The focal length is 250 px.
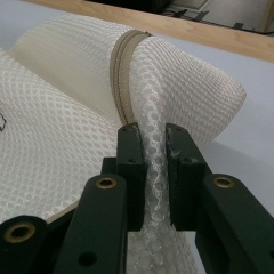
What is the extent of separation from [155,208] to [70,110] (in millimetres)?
90

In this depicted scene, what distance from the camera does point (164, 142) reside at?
97 millimetres

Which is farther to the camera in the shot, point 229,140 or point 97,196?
point 229,140

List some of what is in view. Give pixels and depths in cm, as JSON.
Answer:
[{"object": "tan zipper", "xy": [123, 74], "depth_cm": 13.6}]

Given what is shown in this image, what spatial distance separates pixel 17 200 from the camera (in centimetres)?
13.0

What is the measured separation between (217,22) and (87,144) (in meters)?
1.63

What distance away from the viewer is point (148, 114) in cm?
10.5

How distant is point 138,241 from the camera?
3.49 inches

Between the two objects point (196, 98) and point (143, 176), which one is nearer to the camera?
point (143, 176)

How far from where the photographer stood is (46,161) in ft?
0.47

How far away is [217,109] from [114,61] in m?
0.07

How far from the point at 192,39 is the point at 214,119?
253 mm

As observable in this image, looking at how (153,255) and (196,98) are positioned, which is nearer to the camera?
(153,255)

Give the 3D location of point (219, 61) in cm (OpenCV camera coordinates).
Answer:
(10.2, -9.4, 30.6)

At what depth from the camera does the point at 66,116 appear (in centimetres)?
14.9

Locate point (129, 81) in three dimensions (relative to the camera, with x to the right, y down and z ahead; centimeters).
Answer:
(-0.4, -2.9, 13.0)

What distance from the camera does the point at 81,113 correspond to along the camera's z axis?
150 mm

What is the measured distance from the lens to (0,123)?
16.9cm
